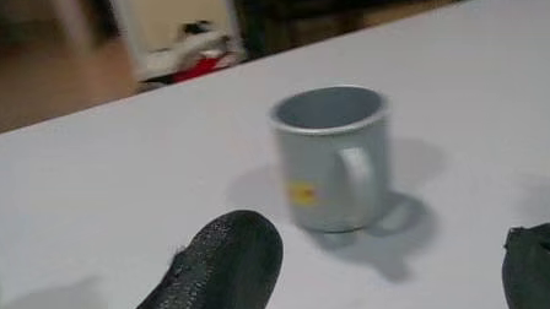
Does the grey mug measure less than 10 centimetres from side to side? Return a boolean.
True
